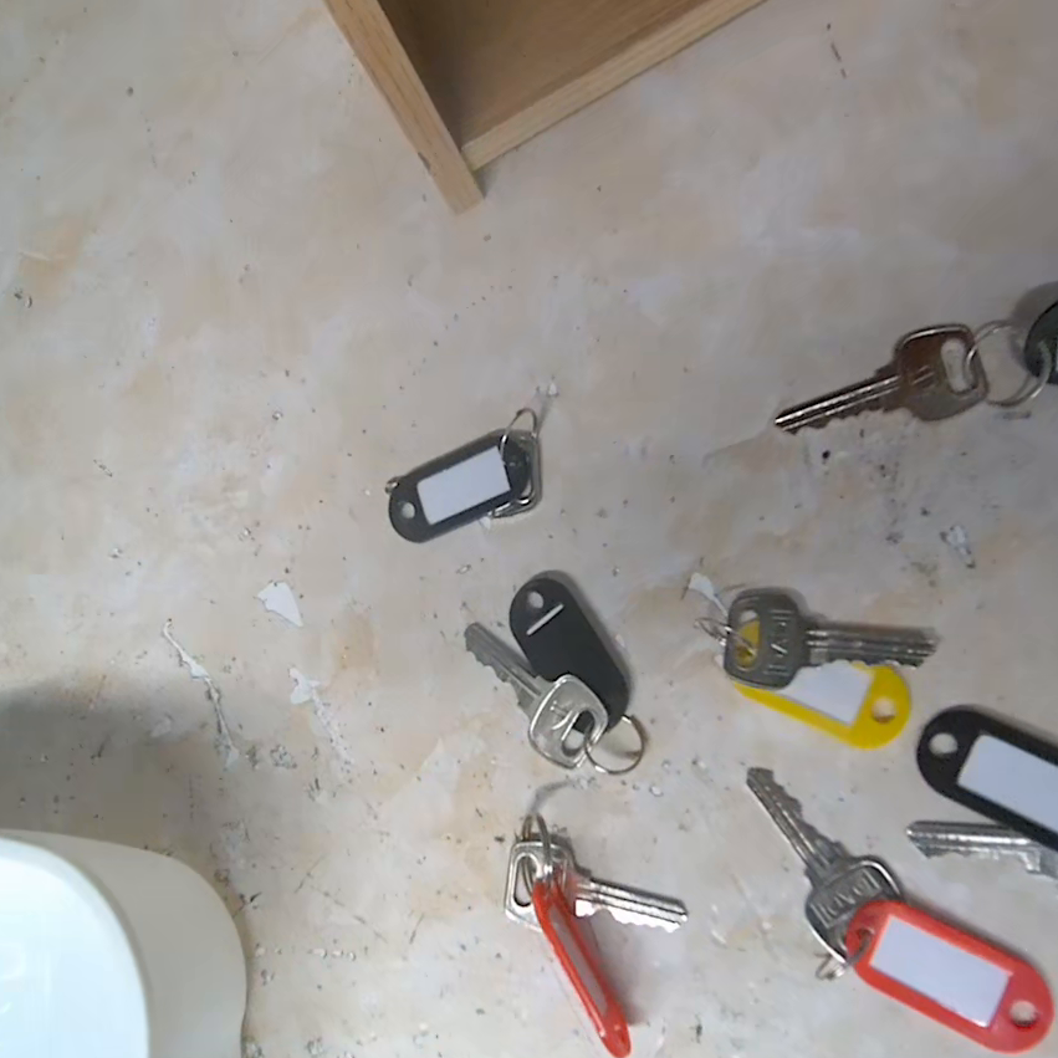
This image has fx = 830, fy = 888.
### In the image, does the key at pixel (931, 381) appear up or down from the black tag at pixel (558, 635)?
Up.

### Taking the key as the fixed target, in which direction, right or left, must the black tag at pixel (558, 635) travel within the frame?
Right.

### Keeping the camera still, which direction would the red tag at pixel (956, 977) have to move to be centred left-to-right in the image? Answer left or right.
Left.

### Using the red tag at pixel (956, 977) as the origin, is the black tag at pixel (558, 635) up or down along the image's vertical axis?
Up.

### At a 2 in opening, is the red tag at pixel (956, 977) too wide for the gripper fingers? (Y/N)
N.

